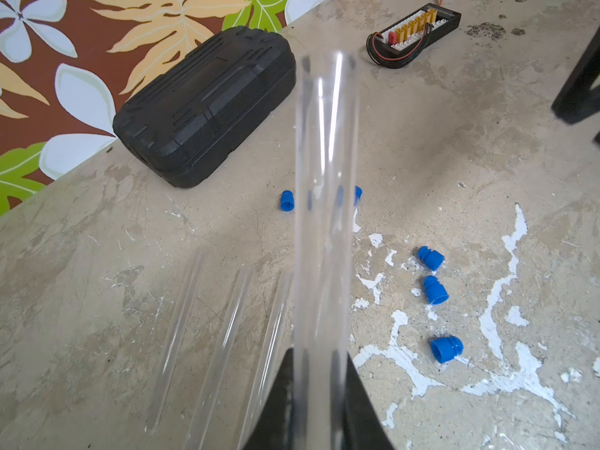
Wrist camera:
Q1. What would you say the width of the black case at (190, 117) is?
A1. roughly 6 inches

